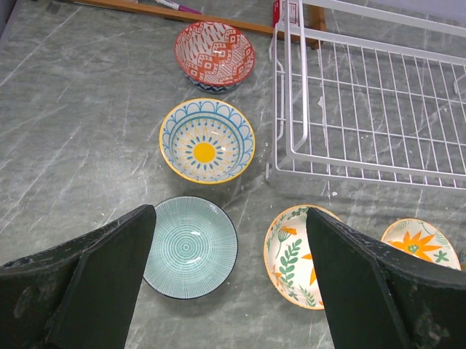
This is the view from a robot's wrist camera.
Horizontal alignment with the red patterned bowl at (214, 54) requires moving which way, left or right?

left

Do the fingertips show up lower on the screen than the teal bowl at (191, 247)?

No.

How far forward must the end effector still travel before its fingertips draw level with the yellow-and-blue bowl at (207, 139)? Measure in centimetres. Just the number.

22.5

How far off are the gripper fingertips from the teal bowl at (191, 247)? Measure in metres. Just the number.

0.224

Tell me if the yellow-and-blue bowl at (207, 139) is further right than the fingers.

No.

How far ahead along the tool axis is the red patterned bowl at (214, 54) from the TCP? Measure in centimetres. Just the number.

36.4

